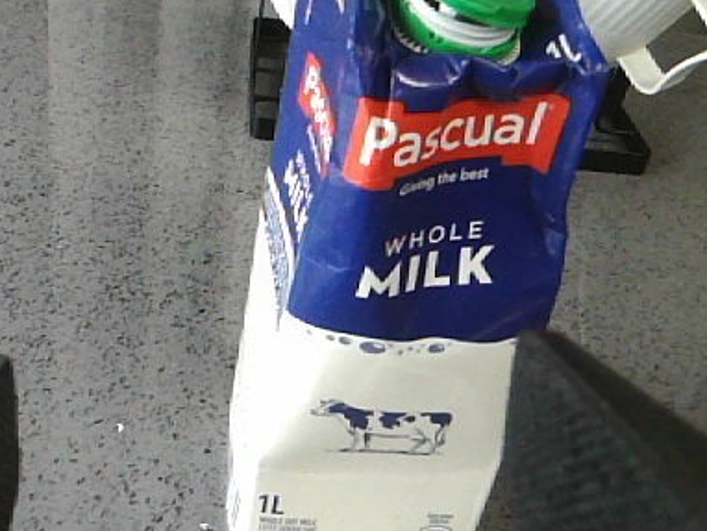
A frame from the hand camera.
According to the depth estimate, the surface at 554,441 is 10.6 centimetres from the camera.
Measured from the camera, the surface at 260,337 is 27.1 centimetres away.
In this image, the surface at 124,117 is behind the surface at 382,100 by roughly 30.1 centimetres.
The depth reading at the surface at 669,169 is 53.9 centimetres.
